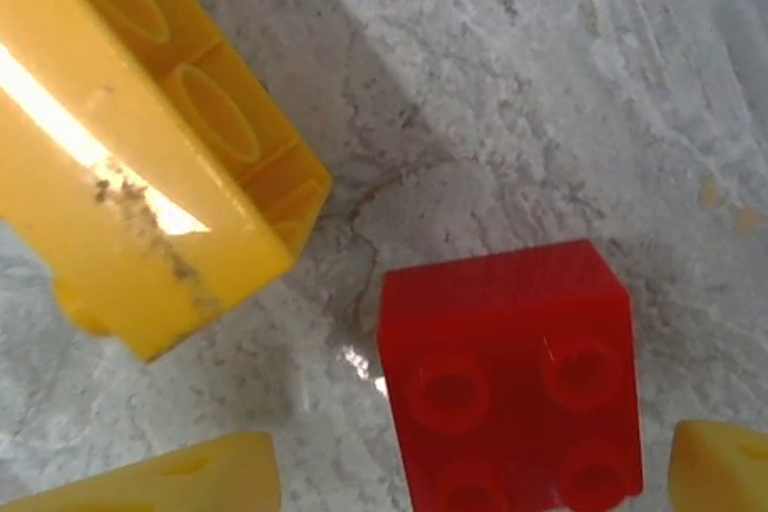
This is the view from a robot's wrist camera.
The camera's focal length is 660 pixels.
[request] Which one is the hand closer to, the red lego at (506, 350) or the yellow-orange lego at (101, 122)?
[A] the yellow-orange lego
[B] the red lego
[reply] [B]
